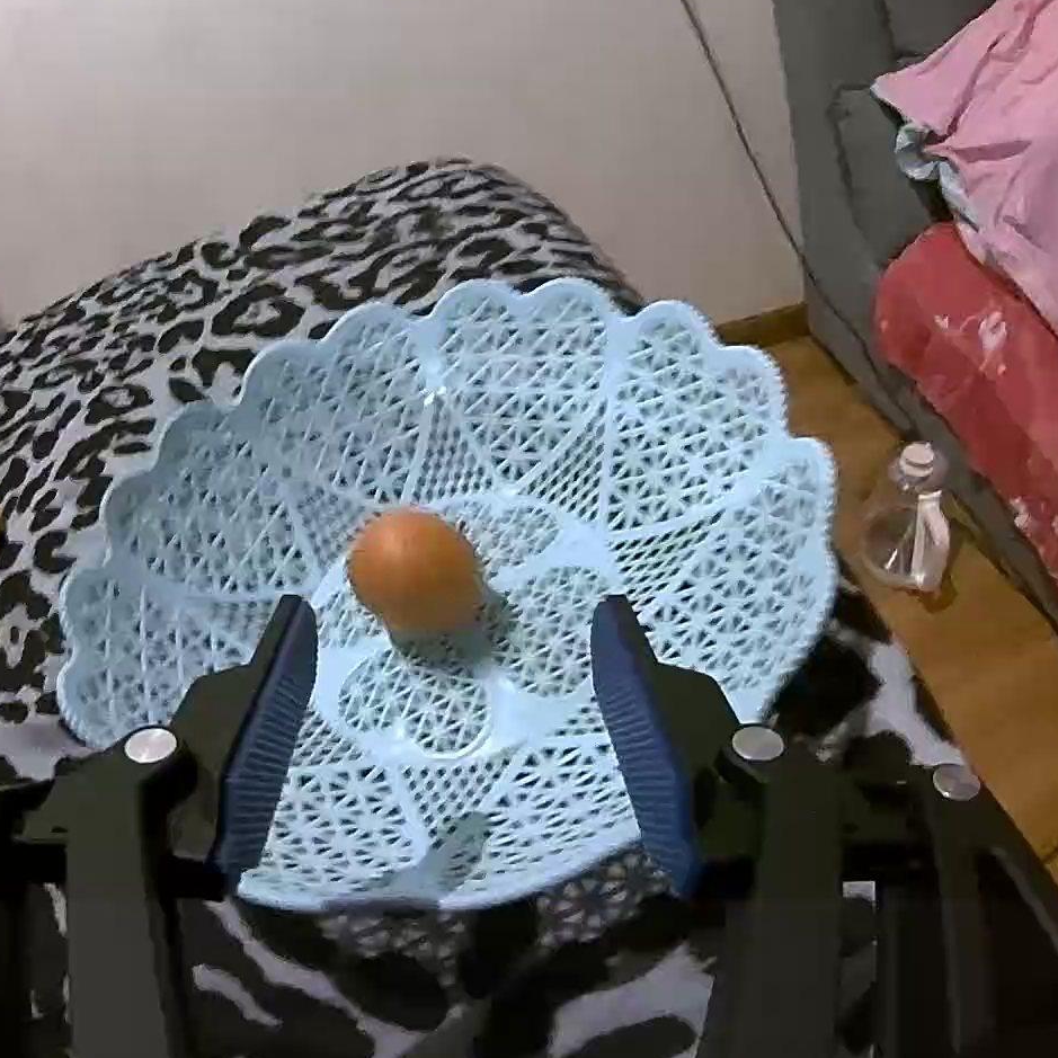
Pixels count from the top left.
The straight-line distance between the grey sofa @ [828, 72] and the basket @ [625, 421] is 47in.
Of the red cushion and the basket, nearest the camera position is the basket.
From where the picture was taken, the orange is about 7in away.
